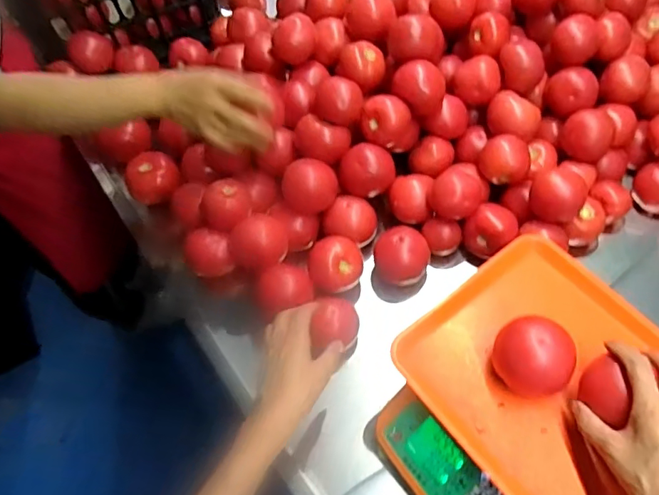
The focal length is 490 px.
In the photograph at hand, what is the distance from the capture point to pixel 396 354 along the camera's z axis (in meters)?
0.49

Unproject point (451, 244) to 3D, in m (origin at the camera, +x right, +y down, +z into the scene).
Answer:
(0.168, -0.004, 0.663)

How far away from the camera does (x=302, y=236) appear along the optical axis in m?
0.67

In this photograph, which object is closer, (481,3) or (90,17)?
(481,3)

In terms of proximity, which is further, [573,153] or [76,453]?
[76,453]

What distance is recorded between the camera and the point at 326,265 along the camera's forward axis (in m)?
0.62

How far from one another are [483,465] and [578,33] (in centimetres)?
57.4

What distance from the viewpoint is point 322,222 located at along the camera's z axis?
69.1 centimetres

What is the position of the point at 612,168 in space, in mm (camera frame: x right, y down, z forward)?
(415, -115, 695)

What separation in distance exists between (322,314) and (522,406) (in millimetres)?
244

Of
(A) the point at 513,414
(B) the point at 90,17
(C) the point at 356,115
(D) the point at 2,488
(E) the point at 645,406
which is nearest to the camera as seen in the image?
(E) the point at 645,406

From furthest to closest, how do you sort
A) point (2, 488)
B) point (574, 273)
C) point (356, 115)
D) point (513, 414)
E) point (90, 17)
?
point (2, 488) → point (90, 17) → point (356, 115) → point (574, 273) → point (513, 414)

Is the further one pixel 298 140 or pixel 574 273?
pixel 298 140

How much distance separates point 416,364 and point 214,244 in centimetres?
31.9

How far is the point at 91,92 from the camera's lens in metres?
0.63

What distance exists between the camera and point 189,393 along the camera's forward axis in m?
1.51

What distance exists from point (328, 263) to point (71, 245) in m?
0.67

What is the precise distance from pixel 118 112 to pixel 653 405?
66.0 centimetres

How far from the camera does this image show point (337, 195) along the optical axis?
2.208 feet

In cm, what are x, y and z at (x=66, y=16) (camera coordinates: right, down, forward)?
(-42.0, -37.1, 83.9)

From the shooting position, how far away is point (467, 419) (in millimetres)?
456

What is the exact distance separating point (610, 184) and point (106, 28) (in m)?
0.85

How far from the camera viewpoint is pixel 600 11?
2.212 feet
